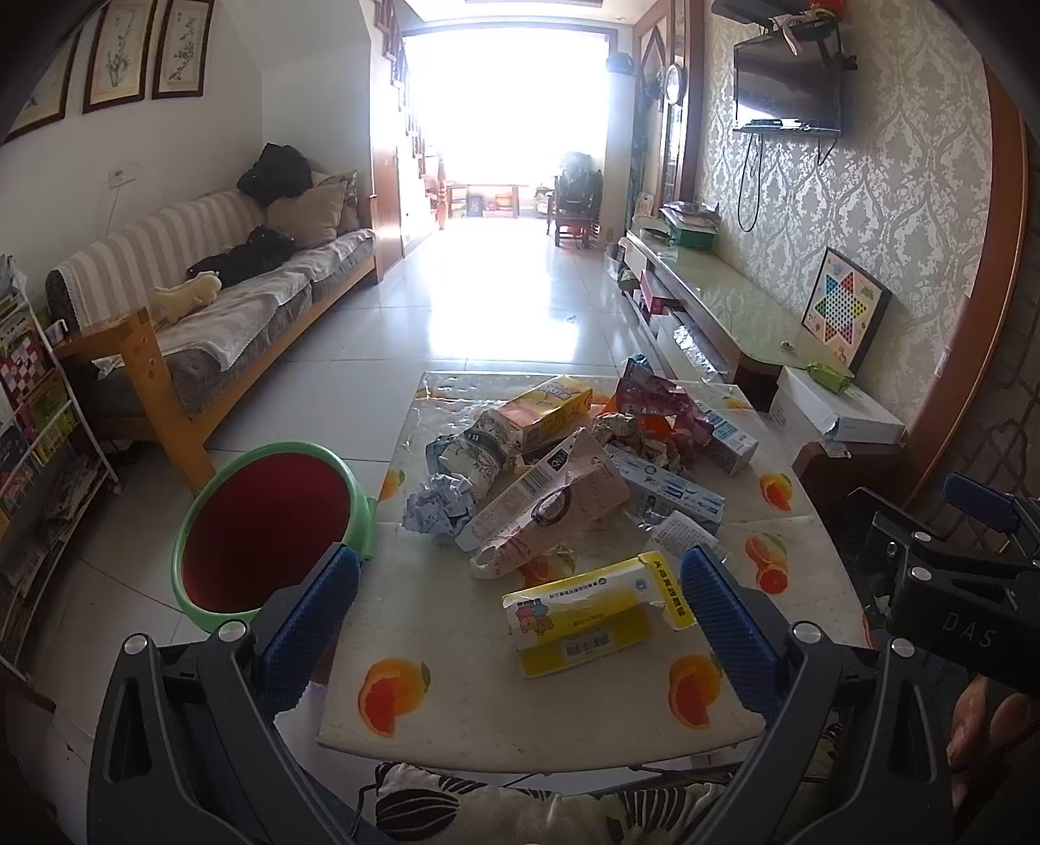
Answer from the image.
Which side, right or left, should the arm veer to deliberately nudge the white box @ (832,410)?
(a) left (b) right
b
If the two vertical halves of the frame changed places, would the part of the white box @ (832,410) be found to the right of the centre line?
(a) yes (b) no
b
